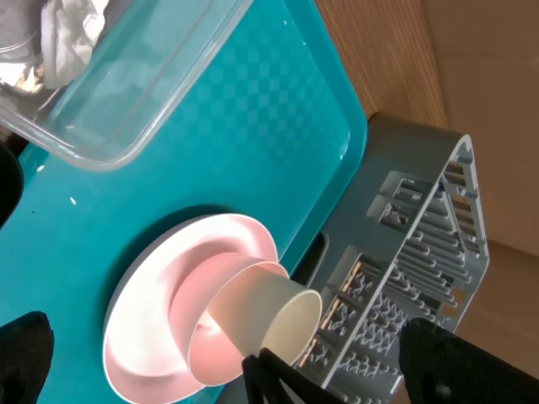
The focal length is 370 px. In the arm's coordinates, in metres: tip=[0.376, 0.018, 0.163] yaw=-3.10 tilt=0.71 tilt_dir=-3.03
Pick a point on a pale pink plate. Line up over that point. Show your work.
Pale pink plate: pixel (148, 374)
Going straight down, the gripper lands at: (38, 170)
Error right in the image ≈ 0.056 m
Error up in the image ≈ -0.203 m
Image right, in the arm's axes = (cos(yaw), sin(yaw)) = (cos(-3.10), sin(-3.10)) = (-0.999, -0.042)
Image up, in the arm's axes = (-sin(yaw), cos(yaw)) = (0.042, -0.999)
Move = error right · image right + error up · image up = 0.056 · (-0.999, -0.042) + (-0.203) · (0.042, -0.999) = (-0.064, 0.200) m
Goal = tip + move = (0.376, 0.018) + (-0.064, 0.200) = (0.312, 0.218) m
Length of the move = √((-0.064)² + 0.200²) = 0.210 m
Lined up already (within 0.02 m)? 0.210 ≥ 0.02, so no
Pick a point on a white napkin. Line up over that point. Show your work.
White napkin: pixel (73, 18)
Going straight down, the gripper lands at: (38, 170)
Error right in the image ≈ 0.019 m
Error up in the image ≈ 0.080 m
Image right, in the arm's axes = (cos(yaw), sin(yaw)) = (cos(-3.10), sin(-3.10)) = (-0.999, -0.042)
Image up, in the arm's axes = (-sin(yaw), cos(yaw)) = (0.042, -0.999)
Move = error right · image right + error up · image up = 0.019 · (-0.999, -0.042) + 0.080 · (0.042, -0.999) = (-0.016, -0.081) m
Goal = tip + move = (0.376, 0.018) + (-0.016, -0.081) = (0.360, -0.063) m
Length of the move = √((-0.016)² + (-0.081)²) = 0.083 m
Lined up already (within 0.02 m)? 0.083 ≥ 0.02, so no
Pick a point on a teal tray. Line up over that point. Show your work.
Teal tray: pixel (253, 153)
Going straight down, the gripper lands at: (38, 170)
Error right in the image ≈ 0.177 m
Error up in the image ≈ -0.020 m (as if seen from straight overhead; perspective puts the point's pixel above the landing spot)
Image right, in the arm's axes = (cos(yaw), sin(yaw)) = (cos(-3.10), sin(-3.10)) = (-0.999, -0.042)
Image up, in the arm's axes = (-sin(yaw), cos(yaw)) = (0.042, -0.999)
Move = error right · image right + error up · image up = 0.177 · (-0.999, -0.042) + (-0.020) · (0.042, -0.999) = (-0.178, 0.013) m
Goal = tip + move = (0.376, 0.018) + (-0.178, 0.013) = (0.198, 0.031) m
Length of the move = √((-0.178)² + 0.013²) = 0.178 m
Lined up already (within 0.02 m)? 0.178 ≥ 0.02, so no
